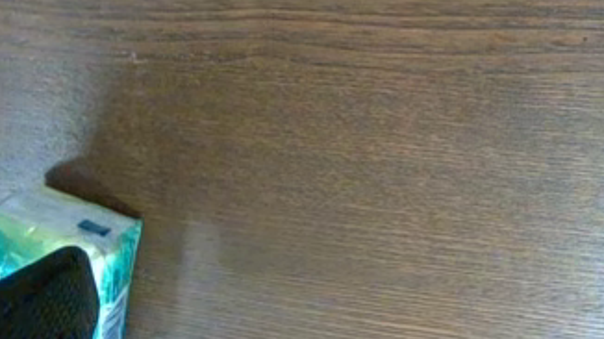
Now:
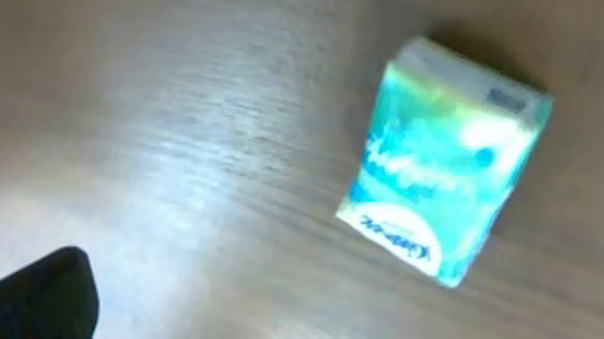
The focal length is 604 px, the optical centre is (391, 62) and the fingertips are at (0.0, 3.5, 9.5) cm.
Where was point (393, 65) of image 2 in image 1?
out of view
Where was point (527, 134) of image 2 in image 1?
[108, 256]
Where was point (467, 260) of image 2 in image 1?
out of view
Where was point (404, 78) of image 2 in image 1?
out of view
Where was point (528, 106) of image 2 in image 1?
[115, 232]
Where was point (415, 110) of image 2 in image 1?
[8, 248]
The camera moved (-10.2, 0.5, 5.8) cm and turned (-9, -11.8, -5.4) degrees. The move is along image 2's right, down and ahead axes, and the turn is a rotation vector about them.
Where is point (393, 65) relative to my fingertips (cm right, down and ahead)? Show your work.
Match in image 1: out of view, so can't triangulate
Depth by eye ≈ 19.4 cm
Right of the camera = (x - centre x) × depth / focal length = (393 - 391) × 19.4 / 604 = 0.1 cm
Down from the camera = (y - centre y) × depth / focal length = (65 - 62) × 19.4 / 604 = 0.1 cm
Offset = (right, down, depth) - fingertips = (0.1, 0.1, 19.4) - (0.0, 3.5, 9.5) = (0.1, -3.4, 9.9) cm
Between the fingers? no
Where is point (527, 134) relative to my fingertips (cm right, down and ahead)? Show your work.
Match in image 1: (108, 256)
Lens distortion: small
Corrected for the turn = (108, 256) rotated by (9, 11.8, 5.4) degrees = (244, 127)
Parallax in x = 244 - 527 = -283 px
Pixels from centre = 244 - 391 = -147 px
Depth = (focal length × move right - pixels from centre × move ahead) / parallax = (604 × (-10.2) - (-147) × 5.8) / (-283) = (-6160.8 - (-852.6)) / (-283) = -5308.2 / (-283) = 18.8 cm
Right of the camera = (x - centre x) × depth / focal length = (527 - 391) × 18.8 / 604 = 4.2 cm
Down from the camera = (y - centre y) × depth / focal length = (134 - 62) × 18.8 / 604 = 2.2 cm
Offset = (right, down, depth) - fingertips = (4.2, 2.2, 18.8) - (0.0, 3.5, 9.5) = (4.2, -1.3, 9.3) cm
Between the fingers? no
